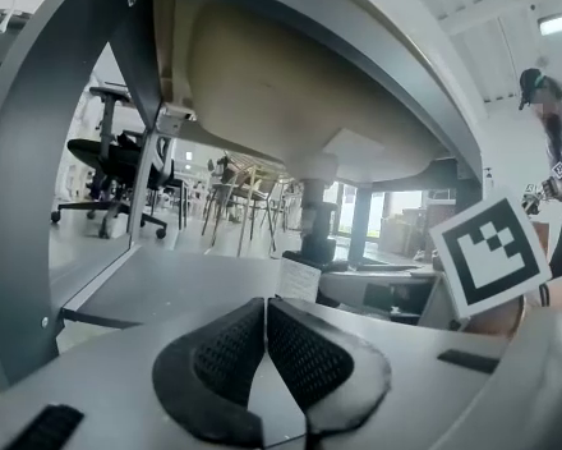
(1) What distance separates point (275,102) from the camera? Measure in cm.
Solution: Around 19.5 cm
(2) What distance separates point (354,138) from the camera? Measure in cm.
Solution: Around 24.3 cm
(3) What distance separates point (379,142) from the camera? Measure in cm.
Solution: Around 25.0 cm
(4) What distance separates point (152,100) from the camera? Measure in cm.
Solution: Around 25.1 cm
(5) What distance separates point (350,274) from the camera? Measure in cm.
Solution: Around 17.4 cm
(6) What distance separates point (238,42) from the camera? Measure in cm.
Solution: Around 12.5 cm
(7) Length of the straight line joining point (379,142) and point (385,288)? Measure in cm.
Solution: Around 20.6 cm
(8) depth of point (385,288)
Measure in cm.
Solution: Around 14.7 cm
